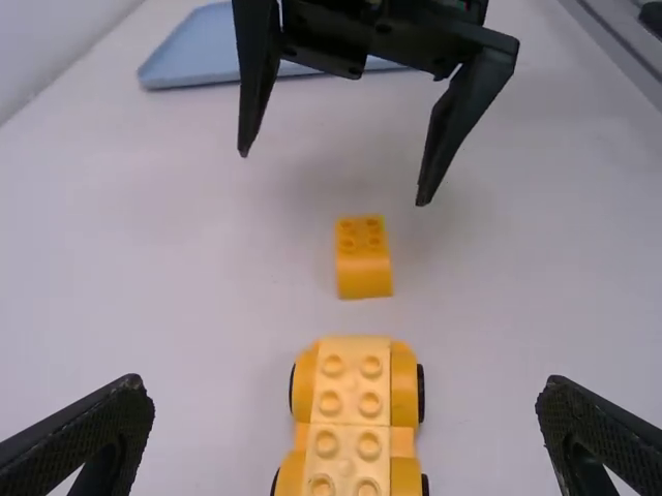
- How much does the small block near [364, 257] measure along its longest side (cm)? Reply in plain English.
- The estimated length of the small block near [364, 257] is 5 cm.
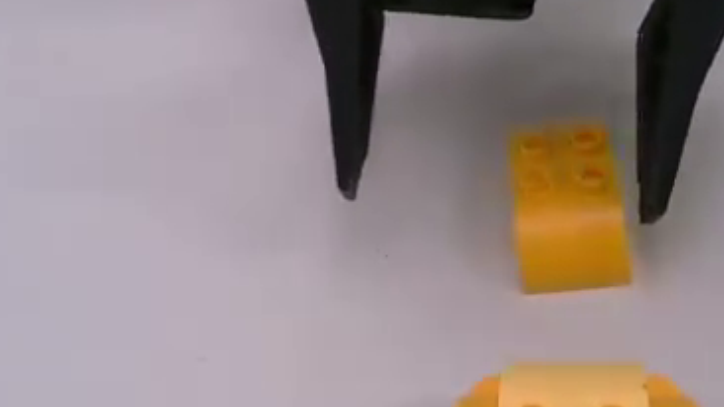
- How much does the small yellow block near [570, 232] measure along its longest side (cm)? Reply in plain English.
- The estimated length of the small yellow block near [570, 232] is 5 cm.
